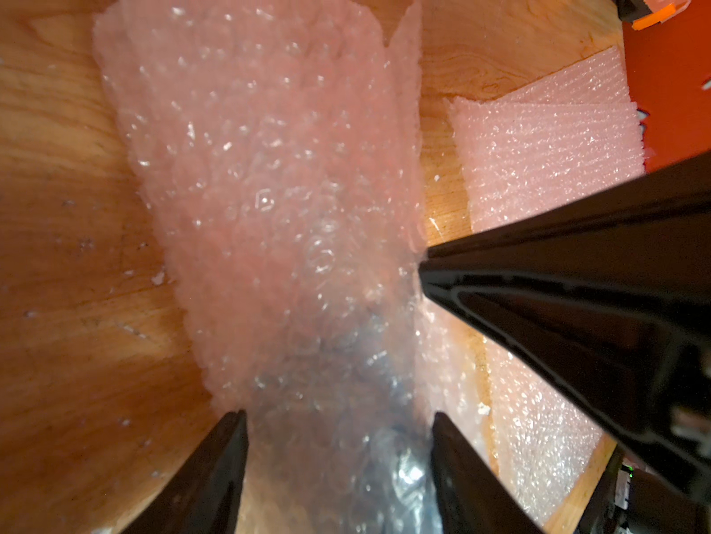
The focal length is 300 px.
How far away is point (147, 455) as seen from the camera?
0.298 ft

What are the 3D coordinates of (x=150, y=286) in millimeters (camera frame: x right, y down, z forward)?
(-65, 6, 91)

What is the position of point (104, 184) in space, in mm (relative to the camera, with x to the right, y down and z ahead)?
(-75, -23, 84)

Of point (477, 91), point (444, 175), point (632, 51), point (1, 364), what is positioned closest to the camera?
point (1, 364)

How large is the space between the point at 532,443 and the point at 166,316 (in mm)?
264

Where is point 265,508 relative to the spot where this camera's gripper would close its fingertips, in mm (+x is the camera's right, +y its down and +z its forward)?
(-26, 34, 12)

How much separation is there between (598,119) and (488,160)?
0.778 ft

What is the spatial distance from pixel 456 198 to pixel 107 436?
0.191m

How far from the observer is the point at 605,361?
0.289ft

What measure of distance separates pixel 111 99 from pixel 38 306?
59 mm

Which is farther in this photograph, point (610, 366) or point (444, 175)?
point (444, 175)

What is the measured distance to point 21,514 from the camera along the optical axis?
0.074 meters

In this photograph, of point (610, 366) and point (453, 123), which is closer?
point (610, 366)

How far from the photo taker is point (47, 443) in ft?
0.252

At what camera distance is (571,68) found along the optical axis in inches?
11.95

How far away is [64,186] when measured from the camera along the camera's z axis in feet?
0.257

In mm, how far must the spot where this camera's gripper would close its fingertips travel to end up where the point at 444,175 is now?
144

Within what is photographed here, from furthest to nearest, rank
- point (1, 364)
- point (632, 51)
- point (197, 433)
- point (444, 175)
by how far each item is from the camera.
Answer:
point (632, 51) > point (444, 175) > point (197, 433) > point (1, 364)

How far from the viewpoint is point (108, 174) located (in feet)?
0.276

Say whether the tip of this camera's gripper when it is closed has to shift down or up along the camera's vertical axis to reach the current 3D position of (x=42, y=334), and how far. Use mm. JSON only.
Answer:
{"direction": "up", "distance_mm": 31}

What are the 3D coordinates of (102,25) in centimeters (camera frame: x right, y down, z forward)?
(-7.6, -6.8, 8.2)

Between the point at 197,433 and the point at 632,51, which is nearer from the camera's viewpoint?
the point at 197,433

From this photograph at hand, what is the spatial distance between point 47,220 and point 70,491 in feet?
0.232

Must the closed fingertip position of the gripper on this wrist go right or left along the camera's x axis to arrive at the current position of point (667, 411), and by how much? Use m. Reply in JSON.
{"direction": "right", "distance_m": 0.079}

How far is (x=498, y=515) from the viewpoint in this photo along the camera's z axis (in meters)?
0.063

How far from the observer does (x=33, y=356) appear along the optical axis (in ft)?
0.246
